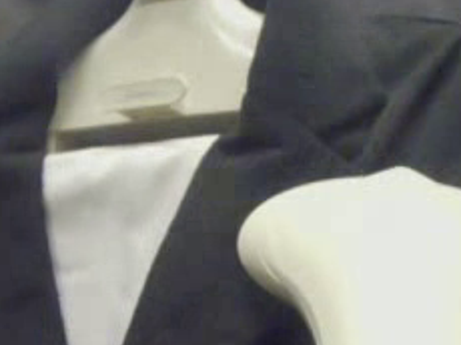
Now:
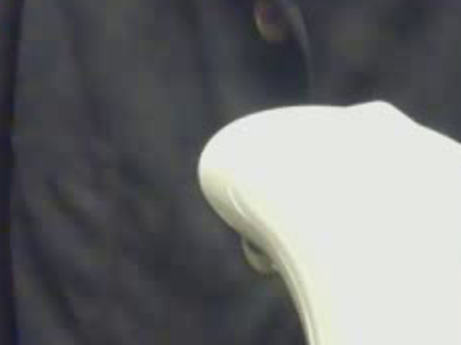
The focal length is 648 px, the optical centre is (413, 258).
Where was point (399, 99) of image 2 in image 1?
out of view
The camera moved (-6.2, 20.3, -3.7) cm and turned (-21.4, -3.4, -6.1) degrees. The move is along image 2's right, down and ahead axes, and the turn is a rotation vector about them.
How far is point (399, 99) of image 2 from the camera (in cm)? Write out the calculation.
Match in image 1: out of view, so can't triangulate
Depth by eye ≈ 30.0 cm
